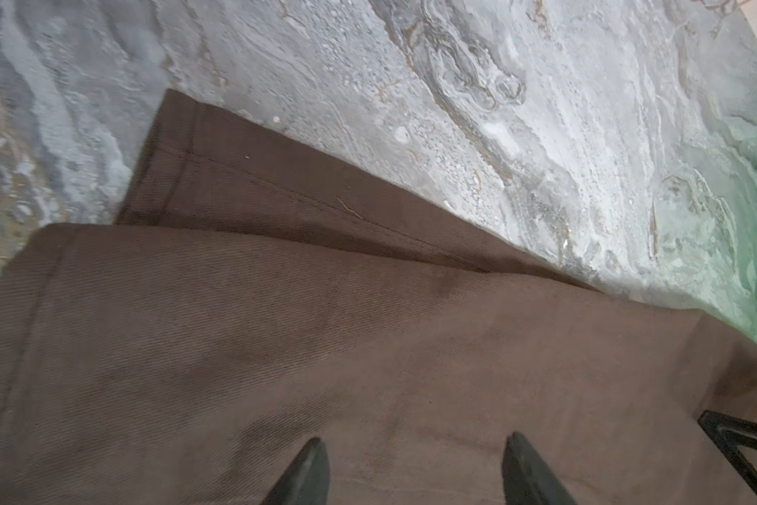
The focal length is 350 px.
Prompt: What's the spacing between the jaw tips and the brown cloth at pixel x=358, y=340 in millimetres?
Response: 107 mm

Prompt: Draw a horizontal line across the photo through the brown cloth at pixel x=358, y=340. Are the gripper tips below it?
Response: yes

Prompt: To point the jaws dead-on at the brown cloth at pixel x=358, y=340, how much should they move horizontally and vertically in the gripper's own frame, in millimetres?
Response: 30 mm left, 39 mm down

